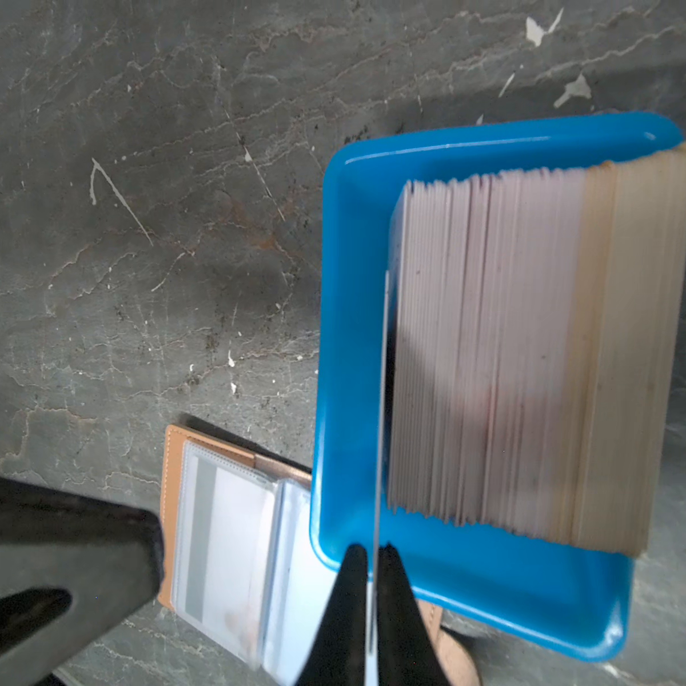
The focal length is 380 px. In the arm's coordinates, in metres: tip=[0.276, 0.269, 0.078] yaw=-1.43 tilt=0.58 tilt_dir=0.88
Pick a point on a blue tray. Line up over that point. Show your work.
Blue tray: at (550, 591)
Where the gripper would land: (445, 468)
Offset right in the image: about 0.040 m
Offset up in the image: about -0.021 m
Image right, in the arm's axes = (cos(yaw), sin(yaw)) = (cos(-1.43), sin(-1.43)) = (0.140, -0.990)
Image up, in the arm's axes = (-sin(yaw), cos(yaw)) = (0.990, 0.140)
Move = offset right * image right + offset up * image up = 0.040 * (0.140, -0.990) + (-0.021) * (0.990, 0.140) = (-0.015, -0.043) m
Goal = tip + move = (0.276, 0.269) + (-0.015, -0.043) = (0.261, 0.226) m
Length of the move = sqrt((-0.015)^2 + (-0.043)^2) = 0.046 m
Lined up before the move (within 0.02 m)? 0.046 >= 0.02, so no
